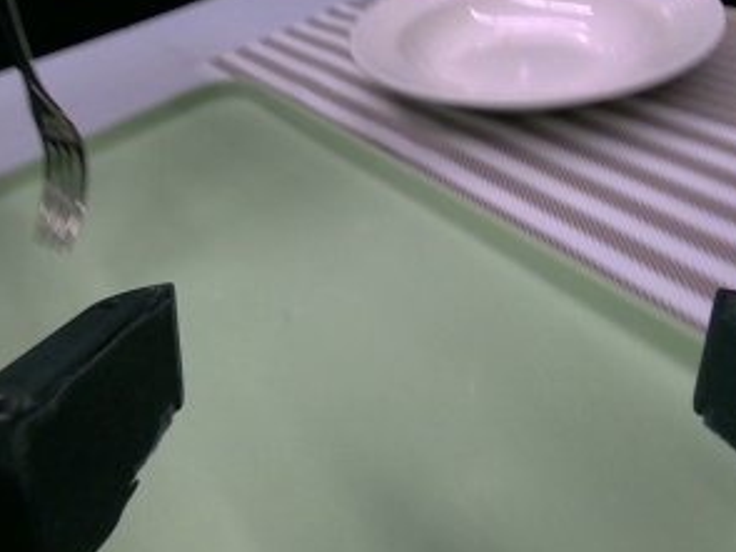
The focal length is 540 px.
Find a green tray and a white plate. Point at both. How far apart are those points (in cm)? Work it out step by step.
Green tray: at (437, 415), depth ≈ 17.9 cm
White plate: at (522, 36), depth ≈ 36.6 cm
Difference across the image ≈ 21.7 cm
Depth difference = 36.6 − 17.9 = 18.7 cm
Total distance = √(difference across the image² + depth difference²) = √(21.7² + 18.7²) = 28.6 cm
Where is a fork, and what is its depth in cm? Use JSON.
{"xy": [63, 203], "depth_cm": 30.5}
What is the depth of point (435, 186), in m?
0.248
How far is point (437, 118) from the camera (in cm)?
31.6
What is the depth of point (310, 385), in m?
0.195
